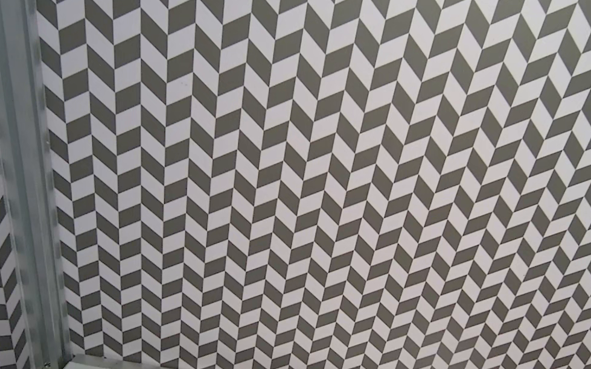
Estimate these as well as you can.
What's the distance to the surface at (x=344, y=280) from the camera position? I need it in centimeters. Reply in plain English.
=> From the viewpoint of this photo, the surface at (x=344, y=280) is 49.0 cm away.
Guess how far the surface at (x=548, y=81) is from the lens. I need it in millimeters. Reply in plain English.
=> In camera coordinates, the surface at (x=548, y=81) has a depth of 415 mm.
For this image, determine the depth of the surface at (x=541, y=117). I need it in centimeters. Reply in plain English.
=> The surface at (x=541, y=117) appears at a camera distance of 42.5 cm.
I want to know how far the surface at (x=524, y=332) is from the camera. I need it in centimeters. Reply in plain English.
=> Relative to the camera, the surface at (x=524, y=332) sits at a depth of 49.7 cm.
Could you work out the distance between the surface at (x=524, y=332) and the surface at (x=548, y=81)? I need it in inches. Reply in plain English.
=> Going straight from the surface at (x=524, y=332) to the surface at (x=548, y=81) covers 11.6 in.
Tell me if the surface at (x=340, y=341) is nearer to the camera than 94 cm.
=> Yes.
